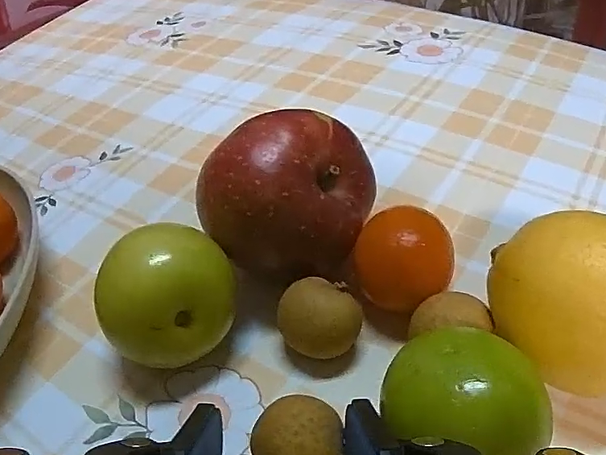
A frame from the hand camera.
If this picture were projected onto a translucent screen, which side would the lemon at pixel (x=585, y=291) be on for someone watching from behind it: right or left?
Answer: left
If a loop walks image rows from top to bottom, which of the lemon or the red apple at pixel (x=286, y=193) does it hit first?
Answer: the red apple
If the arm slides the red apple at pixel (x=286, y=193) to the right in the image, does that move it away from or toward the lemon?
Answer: toward
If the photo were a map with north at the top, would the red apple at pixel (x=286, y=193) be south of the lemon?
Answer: no
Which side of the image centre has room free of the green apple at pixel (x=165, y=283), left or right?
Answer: right
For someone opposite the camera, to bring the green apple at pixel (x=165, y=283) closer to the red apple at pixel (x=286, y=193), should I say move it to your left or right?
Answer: left
